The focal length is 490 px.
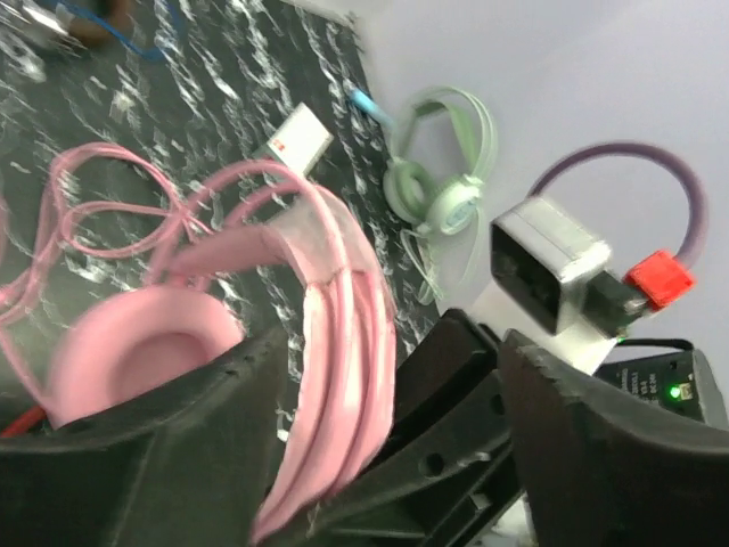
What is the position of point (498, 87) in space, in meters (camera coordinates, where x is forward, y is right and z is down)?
(0.781, 0.217, -0.300)

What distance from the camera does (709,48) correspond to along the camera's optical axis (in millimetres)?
603

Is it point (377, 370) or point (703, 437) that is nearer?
point (703, 437)

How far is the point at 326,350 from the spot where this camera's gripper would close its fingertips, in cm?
3.2

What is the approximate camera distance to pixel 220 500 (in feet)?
0.315

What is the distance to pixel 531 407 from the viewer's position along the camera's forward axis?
106 millimetres

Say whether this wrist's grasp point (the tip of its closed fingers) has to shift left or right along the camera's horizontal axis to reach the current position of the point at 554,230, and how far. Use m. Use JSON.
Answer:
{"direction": "right", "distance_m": 0.063}

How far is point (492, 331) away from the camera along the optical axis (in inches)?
8.10

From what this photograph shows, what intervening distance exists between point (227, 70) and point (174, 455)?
25.27 inches

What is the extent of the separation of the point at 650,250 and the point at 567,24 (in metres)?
0.352

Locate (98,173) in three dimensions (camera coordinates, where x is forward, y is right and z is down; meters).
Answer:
(0.475, -0.247, -0.093)

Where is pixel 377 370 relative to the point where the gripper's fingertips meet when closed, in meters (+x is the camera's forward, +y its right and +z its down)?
(0.031, -0.003, 0.017)

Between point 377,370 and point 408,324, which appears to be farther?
point 408,324

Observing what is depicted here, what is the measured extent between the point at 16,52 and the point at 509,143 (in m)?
0.634

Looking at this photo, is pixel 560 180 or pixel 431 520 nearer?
pixel 431 520

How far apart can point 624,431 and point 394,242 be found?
738mm

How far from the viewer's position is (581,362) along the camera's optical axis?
186mm

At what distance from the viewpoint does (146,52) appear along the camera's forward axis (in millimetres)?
550

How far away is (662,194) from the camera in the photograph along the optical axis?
0.657 metres

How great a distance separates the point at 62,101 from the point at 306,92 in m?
0.350

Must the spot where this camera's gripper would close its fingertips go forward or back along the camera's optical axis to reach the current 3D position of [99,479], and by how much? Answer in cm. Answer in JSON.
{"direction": "back", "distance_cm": 9.1}

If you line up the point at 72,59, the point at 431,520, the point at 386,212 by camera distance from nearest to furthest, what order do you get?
the point at 431,520
the point at 72,59
the point at 386,212

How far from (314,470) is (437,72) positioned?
80.5cm

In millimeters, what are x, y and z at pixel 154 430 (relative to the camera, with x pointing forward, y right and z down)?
(74, -31, 23)

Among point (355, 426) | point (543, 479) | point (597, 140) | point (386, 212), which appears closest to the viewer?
point (543, 479)

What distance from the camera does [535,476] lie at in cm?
10.2

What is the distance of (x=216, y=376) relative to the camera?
103 millimetres
